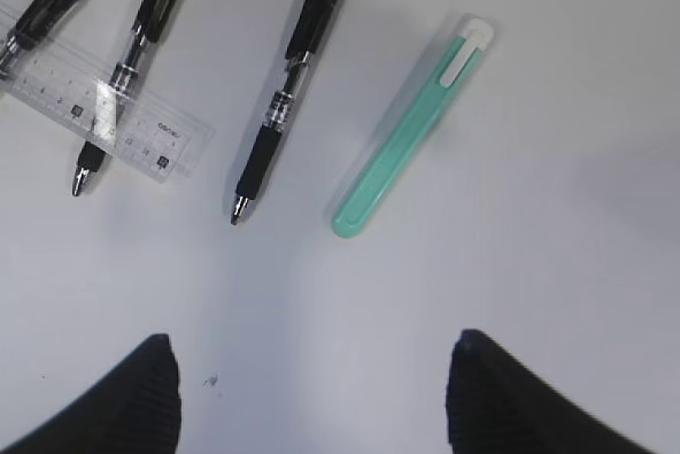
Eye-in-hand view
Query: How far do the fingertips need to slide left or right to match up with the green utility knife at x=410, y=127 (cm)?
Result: 5.5cm right
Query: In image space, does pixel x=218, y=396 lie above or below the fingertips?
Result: below
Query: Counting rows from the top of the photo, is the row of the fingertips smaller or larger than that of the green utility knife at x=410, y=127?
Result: larger
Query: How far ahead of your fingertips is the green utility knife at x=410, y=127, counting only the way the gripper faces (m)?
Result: 0.180m
